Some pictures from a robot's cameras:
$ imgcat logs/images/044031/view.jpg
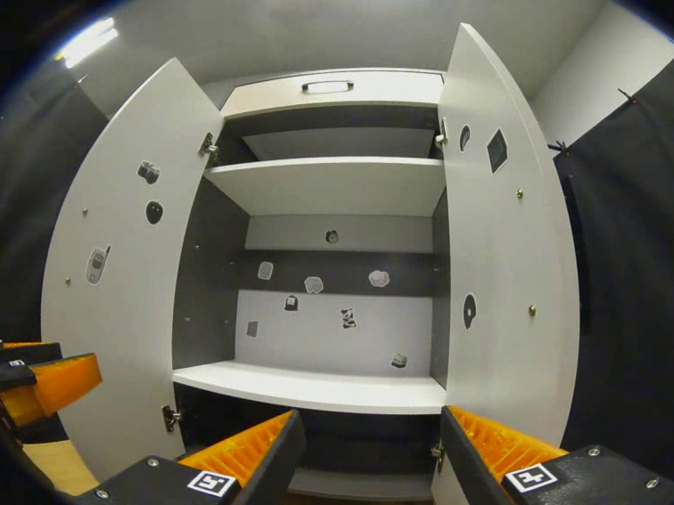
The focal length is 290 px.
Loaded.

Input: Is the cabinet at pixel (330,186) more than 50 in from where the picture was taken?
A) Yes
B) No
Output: B
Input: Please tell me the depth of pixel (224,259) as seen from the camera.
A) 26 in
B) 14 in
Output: A
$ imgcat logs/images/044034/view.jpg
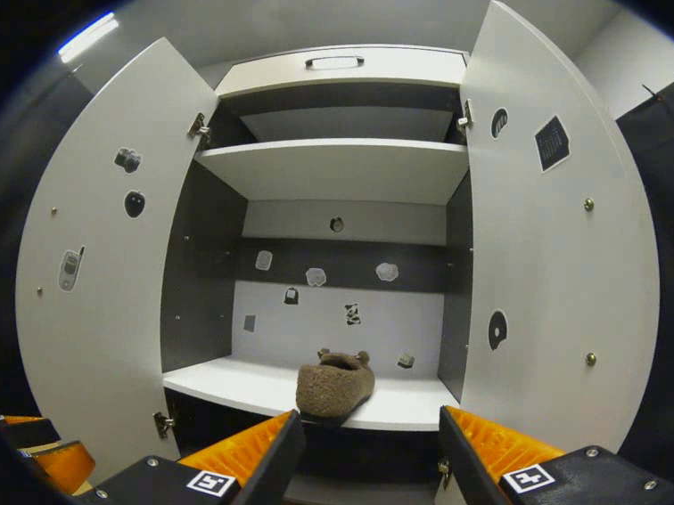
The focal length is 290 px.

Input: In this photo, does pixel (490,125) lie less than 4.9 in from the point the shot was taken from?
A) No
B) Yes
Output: A
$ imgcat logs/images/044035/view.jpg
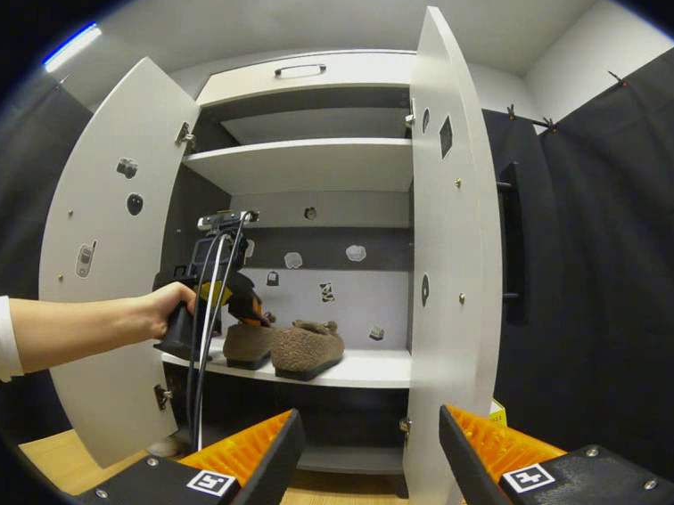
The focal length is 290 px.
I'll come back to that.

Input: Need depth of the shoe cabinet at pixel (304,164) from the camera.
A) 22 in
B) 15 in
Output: A
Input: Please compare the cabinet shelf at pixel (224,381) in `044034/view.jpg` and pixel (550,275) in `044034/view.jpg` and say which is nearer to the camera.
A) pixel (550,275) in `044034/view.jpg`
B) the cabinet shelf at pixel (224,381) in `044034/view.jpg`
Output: A
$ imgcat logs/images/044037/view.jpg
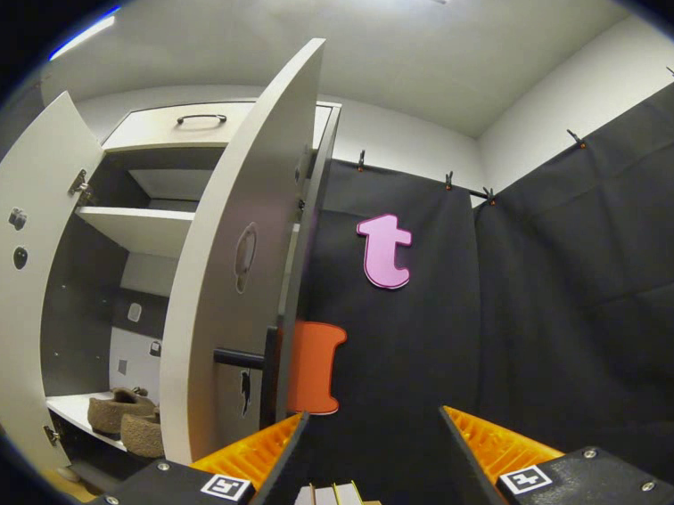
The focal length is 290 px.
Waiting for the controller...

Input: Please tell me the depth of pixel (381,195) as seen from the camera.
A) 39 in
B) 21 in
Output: A
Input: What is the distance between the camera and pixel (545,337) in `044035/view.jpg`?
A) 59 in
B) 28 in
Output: B
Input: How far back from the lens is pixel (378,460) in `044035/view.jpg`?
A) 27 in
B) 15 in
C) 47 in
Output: B
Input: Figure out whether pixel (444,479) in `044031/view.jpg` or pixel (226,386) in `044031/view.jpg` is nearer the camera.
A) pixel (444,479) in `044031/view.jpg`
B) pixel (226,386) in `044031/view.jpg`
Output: A
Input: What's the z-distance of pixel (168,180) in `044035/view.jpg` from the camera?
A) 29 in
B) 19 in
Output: B
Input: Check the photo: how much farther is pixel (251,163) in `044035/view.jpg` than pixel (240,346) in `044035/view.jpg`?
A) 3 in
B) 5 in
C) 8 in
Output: B
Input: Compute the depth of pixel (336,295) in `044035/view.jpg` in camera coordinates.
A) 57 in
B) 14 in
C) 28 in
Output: C
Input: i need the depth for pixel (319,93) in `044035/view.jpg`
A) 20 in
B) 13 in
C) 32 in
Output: A
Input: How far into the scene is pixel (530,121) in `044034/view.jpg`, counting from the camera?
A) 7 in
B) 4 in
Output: A
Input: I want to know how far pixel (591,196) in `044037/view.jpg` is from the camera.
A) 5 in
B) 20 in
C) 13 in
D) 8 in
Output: B
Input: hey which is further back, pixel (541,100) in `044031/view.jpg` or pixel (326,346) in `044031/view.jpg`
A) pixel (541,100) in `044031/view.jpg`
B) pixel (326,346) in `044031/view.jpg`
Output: A
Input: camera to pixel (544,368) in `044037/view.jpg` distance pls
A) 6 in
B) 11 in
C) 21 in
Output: C
